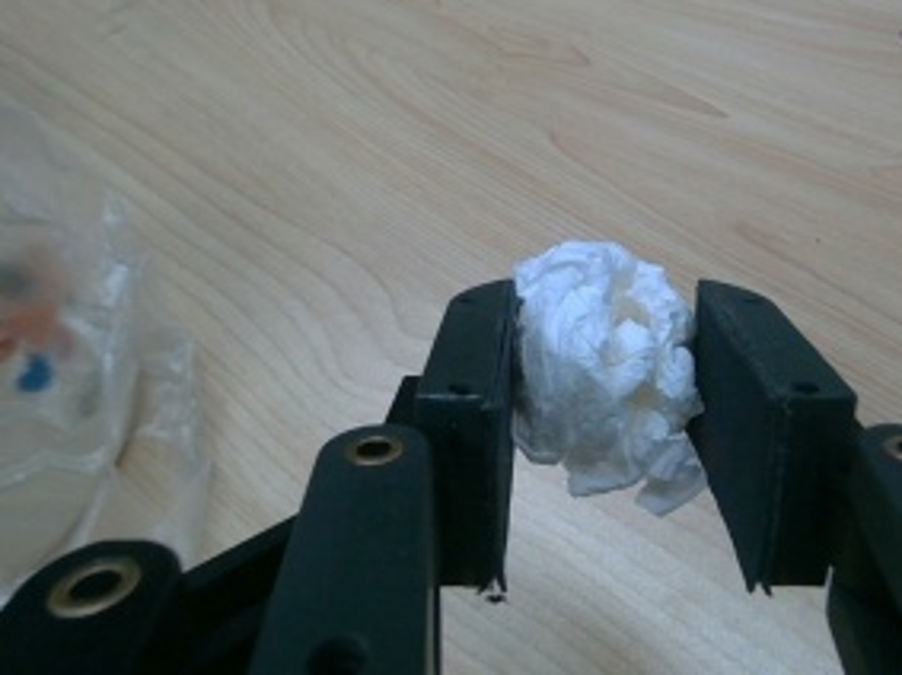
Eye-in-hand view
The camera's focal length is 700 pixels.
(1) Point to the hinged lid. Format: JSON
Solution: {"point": null}
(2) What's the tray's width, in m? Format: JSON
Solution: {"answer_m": null}
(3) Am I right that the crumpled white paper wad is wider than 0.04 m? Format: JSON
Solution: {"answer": false}
